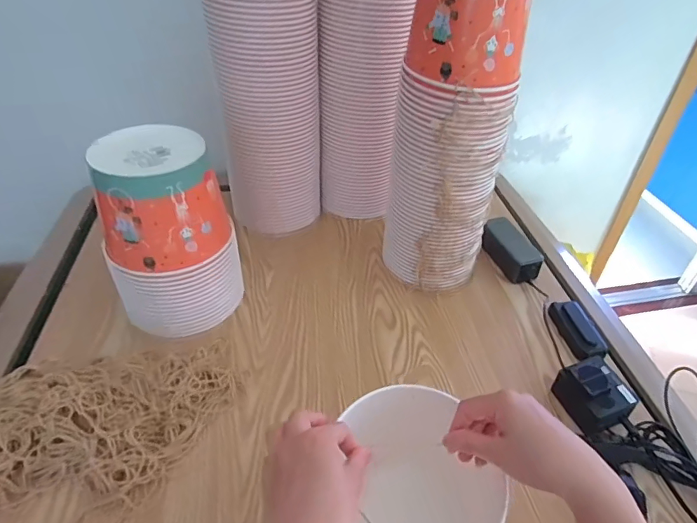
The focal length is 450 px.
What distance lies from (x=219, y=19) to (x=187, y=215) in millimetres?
301

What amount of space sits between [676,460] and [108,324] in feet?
2.51

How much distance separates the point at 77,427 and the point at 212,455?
144mm

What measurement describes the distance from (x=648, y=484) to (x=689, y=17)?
43.03 inches

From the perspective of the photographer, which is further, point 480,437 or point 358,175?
point 358,175

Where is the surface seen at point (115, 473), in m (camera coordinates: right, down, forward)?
(-0.240, 0.219, 0.513)

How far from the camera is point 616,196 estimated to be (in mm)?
1294

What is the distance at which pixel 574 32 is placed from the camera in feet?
4.04

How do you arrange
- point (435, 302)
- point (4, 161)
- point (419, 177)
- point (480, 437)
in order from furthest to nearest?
point (4, 161) → point (435, 302) → point (419, 177) → point (480, 437)

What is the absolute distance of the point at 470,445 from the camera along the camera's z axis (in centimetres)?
38.2

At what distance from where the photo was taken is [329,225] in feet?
2.92

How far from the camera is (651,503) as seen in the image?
498 millimetres

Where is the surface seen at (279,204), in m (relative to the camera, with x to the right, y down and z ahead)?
(-0.119, -0.104, 0.822)

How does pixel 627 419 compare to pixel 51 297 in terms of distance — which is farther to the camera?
pixel 51 297

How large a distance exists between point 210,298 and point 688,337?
189.3cm

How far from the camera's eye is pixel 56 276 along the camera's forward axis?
77.1 cm

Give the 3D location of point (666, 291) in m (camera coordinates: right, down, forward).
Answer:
(1.359, 0.128, 1.810)

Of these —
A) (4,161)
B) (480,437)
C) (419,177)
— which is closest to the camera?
(480,437)

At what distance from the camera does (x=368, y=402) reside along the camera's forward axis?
459 mm

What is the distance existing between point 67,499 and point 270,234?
467mm

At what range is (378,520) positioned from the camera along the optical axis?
0.44m

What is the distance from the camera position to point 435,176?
24.21 inches

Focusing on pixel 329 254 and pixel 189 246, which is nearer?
pixel 189 246
